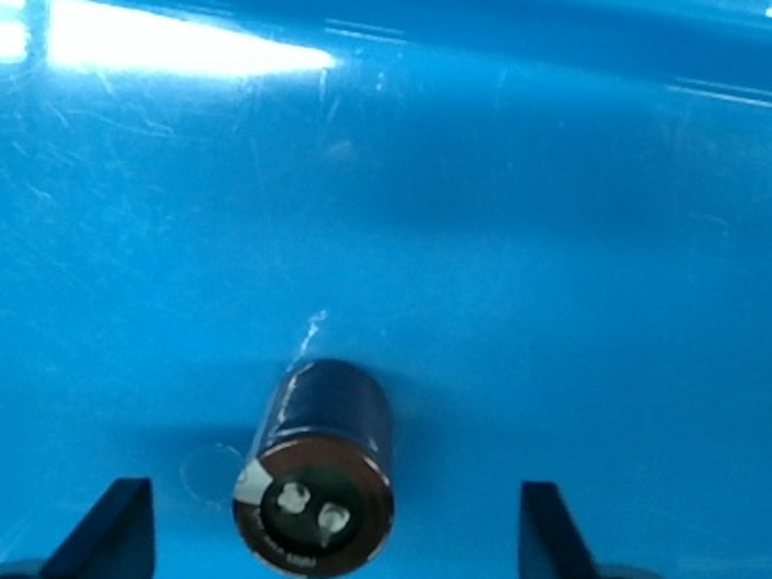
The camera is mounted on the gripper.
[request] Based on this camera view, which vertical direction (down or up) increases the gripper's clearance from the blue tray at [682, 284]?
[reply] down
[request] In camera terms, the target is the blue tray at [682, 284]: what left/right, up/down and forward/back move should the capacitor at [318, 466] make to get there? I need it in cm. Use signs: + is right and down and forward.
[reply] (8.1, -3.2, 3.4)
